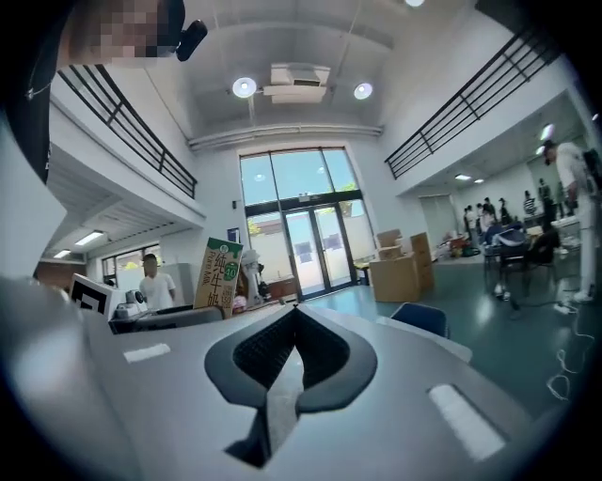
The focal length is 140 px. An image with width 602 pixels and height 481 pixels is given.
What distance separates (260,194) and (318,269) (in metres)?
2.394

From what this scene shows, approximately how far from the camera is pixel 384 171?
3849 mm

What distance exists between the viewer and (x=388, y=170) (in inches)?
152.51

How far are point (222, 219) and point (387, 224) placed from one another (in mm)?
4255

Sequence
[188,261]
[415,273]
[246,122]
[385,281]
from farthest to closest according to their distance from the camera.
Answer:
[246,122], [188,261], [385,281], [415,273]

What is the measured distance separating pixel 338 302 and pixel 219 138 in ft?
15.891

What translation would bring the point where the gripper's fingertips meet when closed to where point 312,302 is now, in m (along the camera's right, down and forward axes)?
(0.324, 1.441, 2.945)

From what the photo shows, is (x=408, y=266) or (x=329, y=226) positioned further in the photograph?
(x=329, y=226)

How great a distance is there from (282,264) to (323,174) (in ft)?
9.052

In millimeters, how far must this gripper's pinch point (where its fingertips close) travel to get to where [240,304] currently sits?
2371

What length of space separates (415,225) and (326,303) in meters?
3.676

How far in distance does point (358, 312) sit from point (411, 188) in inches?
140.85

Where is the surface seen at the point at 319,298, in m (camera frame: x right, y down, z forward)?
(0.489, 1.476, 3.206)

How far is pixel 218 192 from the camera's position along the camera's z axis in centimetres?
311.9

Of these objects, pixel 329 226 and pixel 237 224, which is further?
pixel 329 226

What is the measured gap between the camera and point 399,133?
3076 mm

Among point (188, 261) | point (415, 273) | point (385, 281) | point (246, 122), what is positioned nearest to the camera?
point (415, 273)

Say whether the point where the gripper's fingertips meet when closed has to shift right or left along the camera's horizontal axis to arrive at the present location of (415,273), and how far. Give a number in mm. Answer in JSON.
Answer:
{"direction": "right", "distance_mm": 1859}

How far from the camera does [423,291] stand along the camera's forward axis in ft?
6.355

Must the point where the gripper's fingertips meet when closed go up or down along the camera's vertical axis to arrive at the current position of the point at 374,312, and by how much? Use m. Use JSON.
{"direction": "down", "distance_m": 1.140}

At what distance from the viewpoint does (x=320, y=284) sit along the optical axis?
343.2 centimetres

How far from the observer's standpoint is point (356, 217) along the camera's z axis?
3838 mm

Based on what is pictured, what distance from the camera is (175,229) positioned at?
2.714 metres

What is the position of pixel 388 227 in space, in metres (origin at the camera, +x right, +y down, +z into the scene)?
(2.524, -0.238, 3.597)

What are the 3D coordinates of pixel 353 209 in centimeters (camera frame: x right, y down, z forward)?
(154.5, -77.7, 385.9)

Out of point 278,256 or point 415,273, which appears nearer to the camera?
point 415,273

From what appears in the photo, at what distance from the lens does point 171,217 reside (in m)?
1.953
